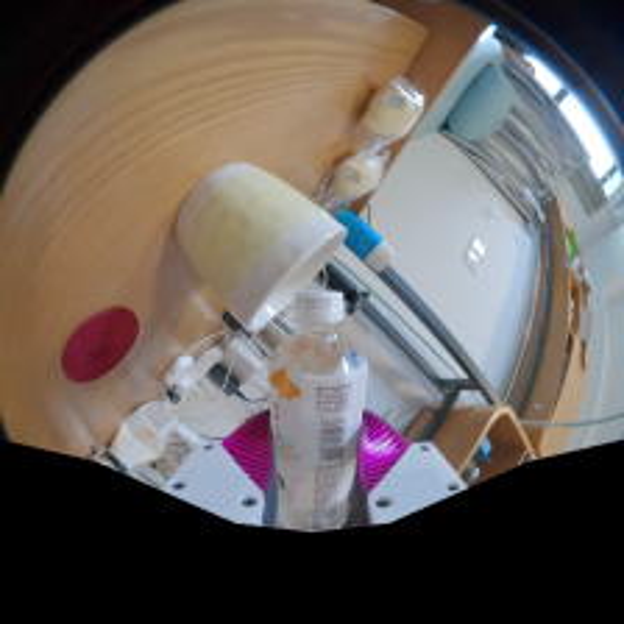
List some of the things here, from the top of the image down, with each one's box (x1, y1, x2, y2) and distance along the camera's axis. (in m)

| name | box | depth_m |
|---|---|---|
| plastic wrapped bun | [320, 150, 390, 209] | 0.236 |
| white cup | [176, 164, 345, 332] | 0.112 |
| blue and white tube | [329, 206, 396, 273] | 0.346 |
| white charging cable | [164, 332, 226, 401] | 0.322 |

